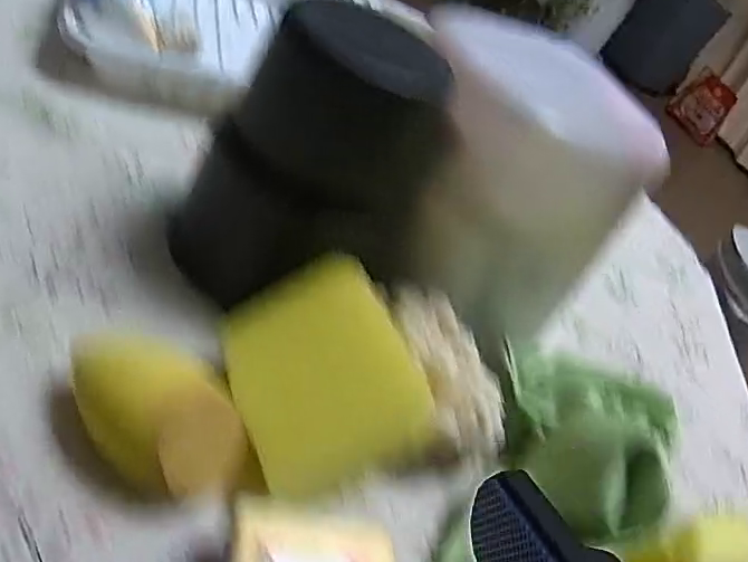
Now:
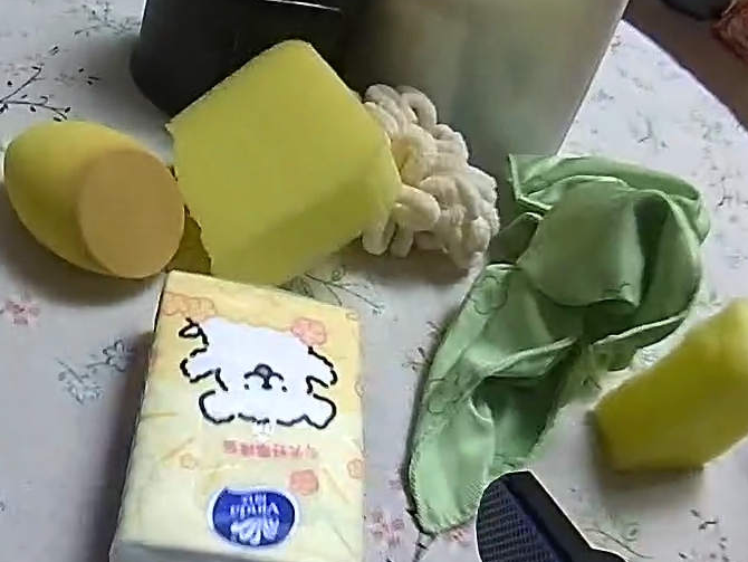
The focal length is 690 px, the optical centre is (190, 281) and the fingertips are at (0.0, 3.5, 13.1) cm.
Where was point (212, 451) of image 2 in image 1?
out of view
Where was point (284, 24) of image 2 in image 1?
[329, 227]
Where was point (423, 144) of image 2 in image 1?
[447, 362]
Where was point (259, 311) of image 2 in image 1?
[315, 540]
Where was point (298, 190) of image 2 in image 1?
[348, 423]
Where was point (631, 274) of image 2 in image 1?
[616, 501]
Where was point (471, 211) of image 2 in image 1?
[481, 420]
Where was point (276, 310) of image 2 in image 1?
[328, 537]
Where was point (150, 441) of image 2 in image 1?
out of view
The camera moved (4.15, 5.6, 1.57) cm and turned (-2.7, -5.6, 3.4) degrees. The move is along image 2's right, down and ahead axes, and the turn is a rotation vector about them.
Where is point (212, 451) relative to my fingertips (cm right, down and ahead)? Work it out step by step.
Match in image 1: out of view, so can't triangulate
Depth: about 14.1 cm
Right of the camera = (x - centre x) * depth / focal length = (212 - 190) * 14.1 / 690 = 0.4 cm
Down from the camera = (y - centre y) * depth / focal length = (451 - 281) * 14.1 / 690 = 3.5 cm
From the fingertips = (right, down, depth) - fingertips = (0.4, 3.5, 14.1) - (0.0, 3.5, 13.1) = (0.4, 0.0, 1.0) cm
Between the fingers? maybe
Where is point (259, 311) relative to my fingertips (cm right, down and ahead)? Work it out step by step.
Match in image 1: (315, 540)
Lens distortion: too large to triangulate
Depth: about 16.9 cm
Right of the camera = (x - centre x) * depth / focal length = (259 - 190) * 16.9 / 690 = 1.7 cm
Down from the camera = (y - centre y) * depth / focal length = (311 - 281) * 16.9 / 690 = 0.7 cm
From the fingertips = (right, down, depth) - fingertips = (1.7, 0.7, 16.9) - (0.0, 3.5, 13.1) = (1.7, -2.8, 3.8) cm
Between the fingers? no
